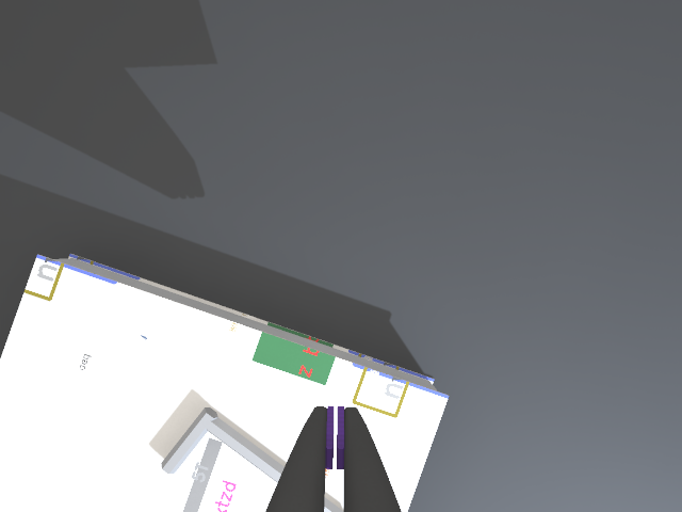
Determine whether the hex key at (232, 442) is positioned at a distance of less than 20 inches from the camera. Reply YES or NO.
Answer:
YES
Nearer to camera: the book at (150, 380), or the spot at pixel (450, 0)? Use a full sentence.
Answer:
For the book at (150, 380) versus the spot at pixel (450, 0), closer to the camera is the book at (150, 380).
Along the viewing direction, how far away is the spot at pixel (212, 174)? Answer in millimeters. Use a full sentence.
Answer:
In this image, the depth of the spot at pixel (212, 174) is roughly 201 millimeters.
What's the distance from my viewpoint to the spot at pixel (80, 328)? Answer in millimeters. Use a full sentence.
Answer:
Looking through the camera, the spot at pixel (80, 328) is about 176 millimeters away.
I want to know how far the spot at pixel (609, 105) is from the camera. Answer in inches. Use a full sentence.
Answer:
The camera is separated from the spot at pixel (609, 105) by 8.3 inches.
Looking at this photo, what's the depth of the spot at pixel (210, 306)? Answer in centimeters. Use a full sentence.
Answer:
The spot at pixel (210, 306) has a depth from the camera of 19.9 centimeters.
